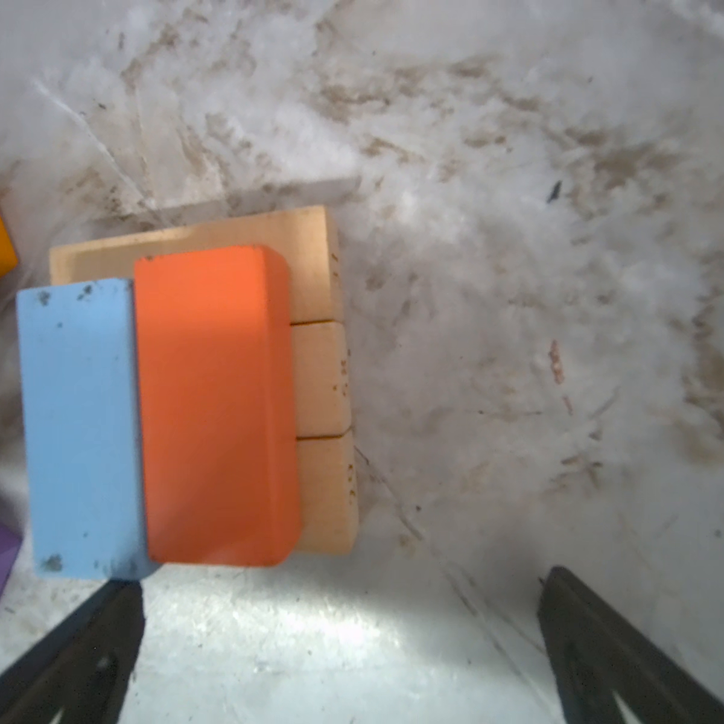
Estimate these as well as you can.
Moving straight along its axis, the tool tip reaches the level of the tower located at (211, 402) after 8 mm.
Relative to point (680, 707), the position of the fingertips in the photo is higher.
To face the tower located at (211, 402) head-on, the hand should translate 25 mm to the left and 43 mm up.
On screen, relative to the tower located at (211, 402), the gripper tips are lower.
